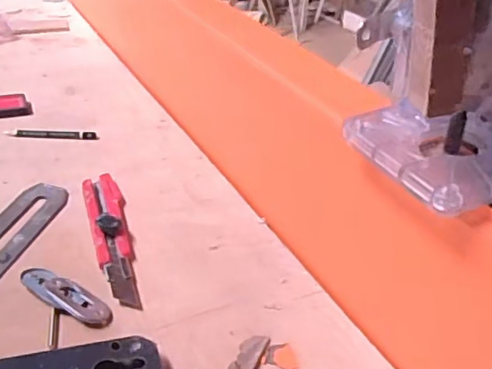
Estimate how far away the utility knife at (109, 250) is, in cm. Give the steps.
Edge pixels: (102, 174), (129, 308)
True size across the view ≈ 11.6 cm
Size in the image = √((129 - 102)² + (308 - 174)²) = 137 px
Focal length ≈ 560 px
Depth = focal length × true size / size in the image = 560 × 11.6 / 137 = 47.4 cm
